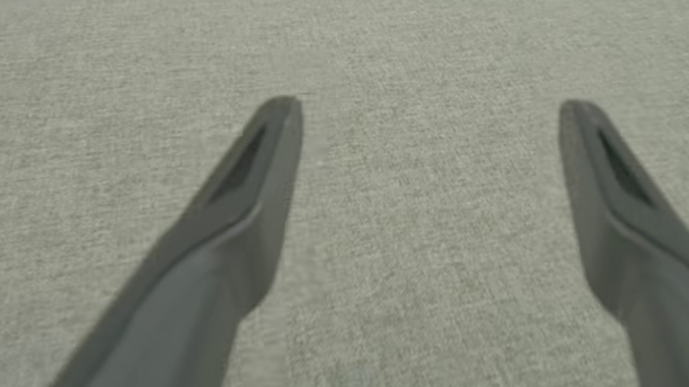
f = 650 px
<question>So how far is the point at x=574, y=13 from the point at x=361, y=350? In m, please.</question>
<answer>0.205</answer>
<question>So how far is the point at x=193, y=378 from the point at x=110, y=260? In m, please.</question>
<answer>0.112</answer>
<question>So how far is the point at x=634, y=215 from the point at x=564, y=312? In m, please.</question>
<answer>0.097</answer>
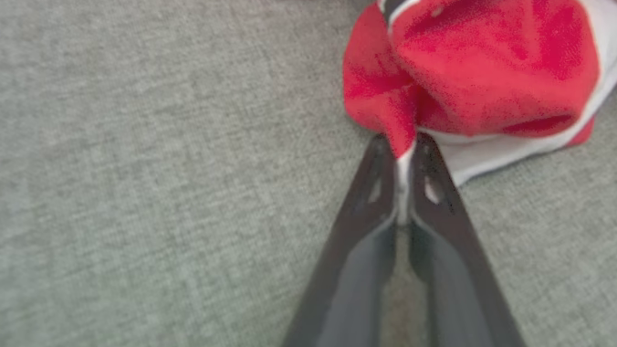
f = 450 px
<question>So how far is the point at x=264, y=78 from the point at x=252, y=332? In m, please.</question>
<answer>0.053</answer>
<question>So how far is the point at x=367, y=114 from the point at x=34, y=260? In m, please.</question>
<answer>0.065</answer>
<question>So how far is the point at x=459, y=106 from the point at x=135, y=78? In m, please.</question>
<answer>0.069</answer>
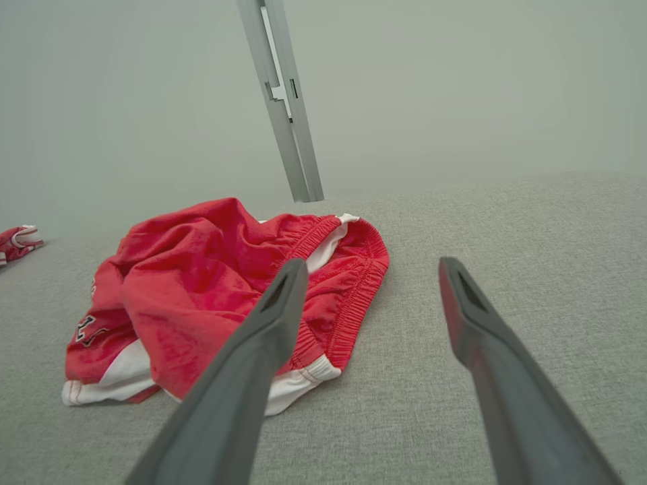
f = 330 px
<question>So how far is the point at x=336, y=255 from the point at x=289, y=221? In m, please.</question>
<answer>0.054</answer>
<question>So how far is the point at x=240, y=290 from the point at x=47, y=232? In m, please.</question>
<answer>0.992</answer>
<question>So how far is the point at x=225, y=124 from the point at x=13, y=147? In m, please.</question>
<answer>0.525</answer>
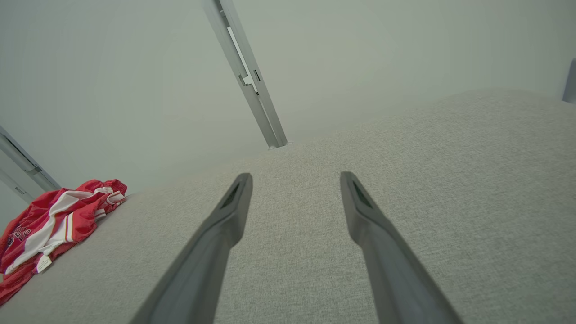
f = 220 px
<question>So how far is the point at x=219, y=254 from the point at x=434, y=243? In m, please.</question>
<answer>0.199</answer>
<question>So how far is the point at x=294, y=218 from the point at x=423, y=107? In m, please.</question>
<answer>0.341</answer>
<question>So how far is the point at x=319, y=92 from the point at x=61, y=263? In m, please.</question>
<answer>0.731</answer>
